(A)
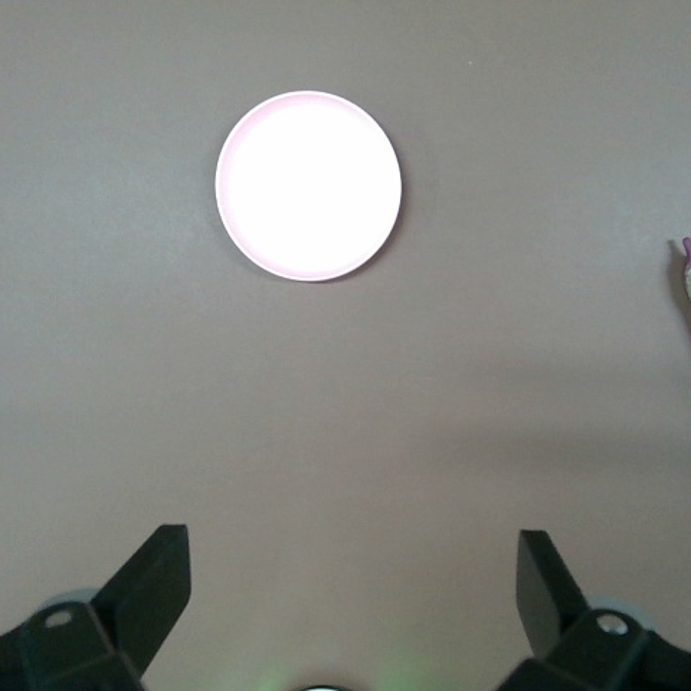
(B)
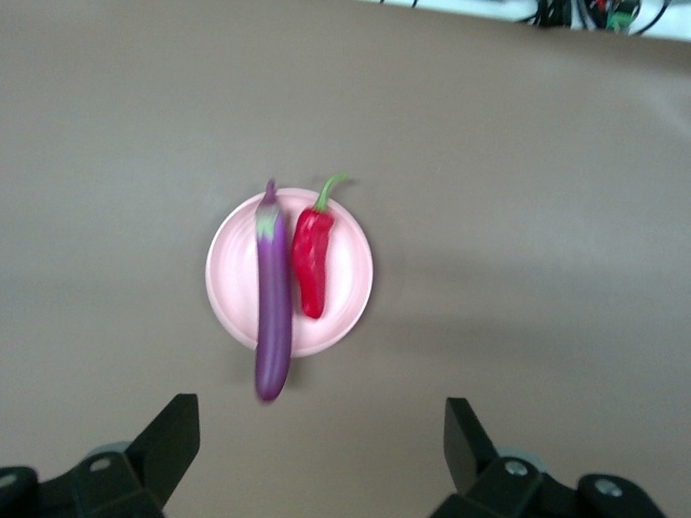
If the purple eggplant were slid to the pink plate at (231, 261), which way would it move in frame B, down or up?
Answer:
up
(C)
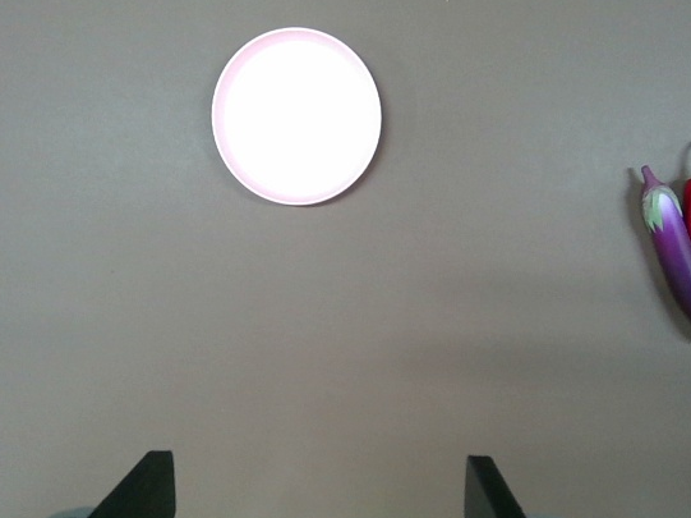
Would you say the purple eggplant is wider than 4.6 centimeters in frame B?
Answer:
no
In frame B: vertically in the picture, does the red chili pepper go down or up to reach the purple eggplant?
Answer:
down
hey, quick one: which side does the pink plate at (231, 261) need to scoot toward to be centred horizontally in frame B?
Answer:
right
